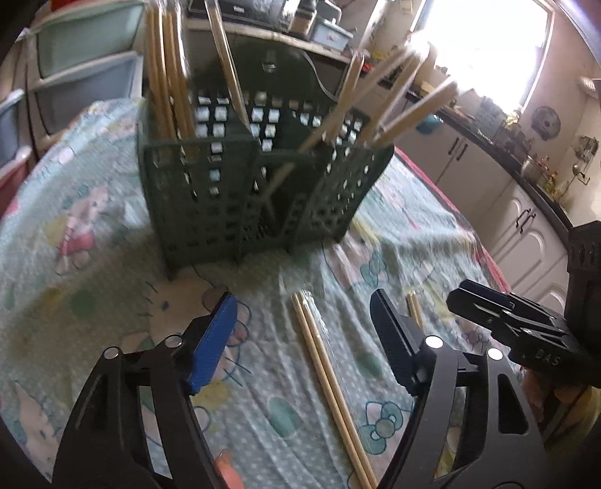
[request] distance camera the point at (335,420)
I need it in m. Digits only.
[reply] 0.12
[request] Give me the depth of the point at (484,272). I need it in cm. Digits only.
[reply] 30
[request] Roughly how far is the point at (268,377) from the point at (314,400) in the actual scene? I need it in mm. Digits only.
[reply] 34
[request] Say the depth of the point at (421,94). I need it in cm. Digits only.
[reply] 125
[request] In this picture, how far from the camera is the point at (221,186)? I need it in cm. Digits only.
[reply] 12
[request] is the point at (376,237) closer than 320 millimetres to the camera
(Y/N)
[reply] Y.
